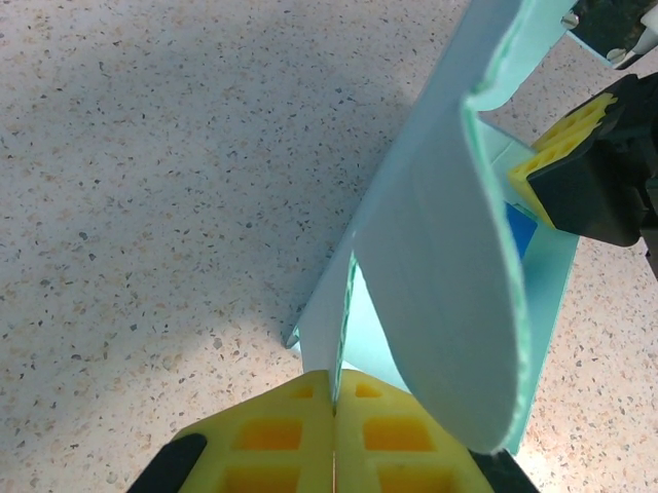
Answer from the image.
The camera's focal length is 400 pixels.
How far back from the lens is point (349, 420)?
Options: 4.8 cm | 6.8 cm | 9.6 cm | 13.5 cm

6.8 cm

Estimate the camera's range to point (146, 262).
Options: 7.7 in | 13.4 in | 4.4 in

7.7 in

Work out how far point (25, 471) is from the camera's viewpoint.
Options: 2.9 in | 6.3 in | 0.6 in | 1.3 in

6.3 in

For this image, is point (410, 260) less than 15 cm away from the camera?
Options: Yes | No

Yes

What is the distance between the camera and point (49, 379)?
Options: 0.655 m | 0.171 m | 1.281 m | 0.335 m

0.171 m

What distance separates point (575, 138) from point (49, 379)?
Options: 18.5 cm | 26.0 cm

26.0 cm

